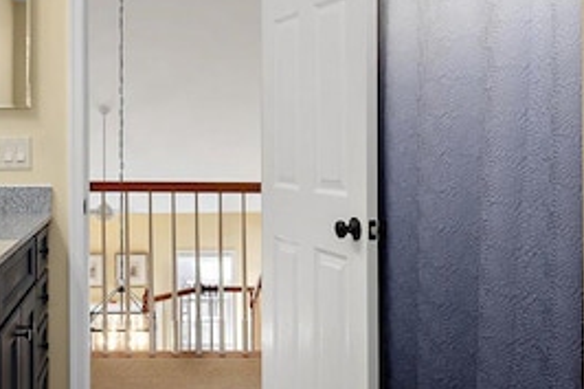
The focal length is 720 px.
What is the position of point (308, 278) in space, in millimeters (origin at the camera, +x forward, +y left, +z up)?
(2467, -41, -274)

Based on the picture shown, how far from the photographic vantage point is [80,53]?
8.74 feet

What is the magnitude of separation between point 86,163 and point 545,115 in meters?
1.79

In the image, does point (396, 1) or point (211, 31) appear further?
point (211, 31)

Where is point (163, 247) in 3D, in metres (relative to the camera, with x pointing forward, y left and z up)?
(8.23, 1.49, -0.61)

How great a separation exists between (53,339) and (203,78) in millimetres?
4743

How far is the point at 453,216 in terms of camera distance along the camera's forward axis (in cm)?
191

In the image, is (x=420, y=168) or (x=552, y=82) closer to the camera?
(x=552, y=82)

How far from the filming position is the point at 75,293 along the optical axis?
2.72m

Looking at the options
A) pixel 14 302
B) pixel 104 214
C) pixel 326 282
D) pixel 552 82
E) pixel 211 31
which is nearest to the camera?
pixel 552 82

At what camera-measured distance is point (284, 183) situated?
259cm

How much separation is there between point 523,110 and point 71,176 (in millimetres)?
1698

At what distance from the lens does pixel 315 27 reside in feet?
7.79

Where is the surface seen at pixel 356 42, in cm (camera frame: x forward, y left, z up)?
(217, -18, 45)

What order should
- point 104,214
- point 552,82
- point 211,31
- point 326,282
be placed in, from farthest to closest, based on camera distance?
1. point 211,31
2. point 104,214
3. point 326,282
4. point 552,82

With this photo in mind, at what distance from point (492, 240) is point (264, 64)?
1230 mm

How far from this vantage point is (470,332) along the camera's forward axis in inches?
73.5

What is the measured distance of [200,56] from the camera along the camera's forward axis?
7085 millimetres

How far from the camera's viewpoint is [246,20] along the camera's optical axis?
7150mm

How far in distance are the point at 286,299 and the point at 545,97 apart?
50.8 inches

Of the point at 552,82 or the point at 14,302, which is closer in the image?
the point at 552,82

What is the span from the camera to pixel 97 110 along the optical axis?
700cm

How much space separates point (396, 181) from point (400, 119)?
177 millimetres
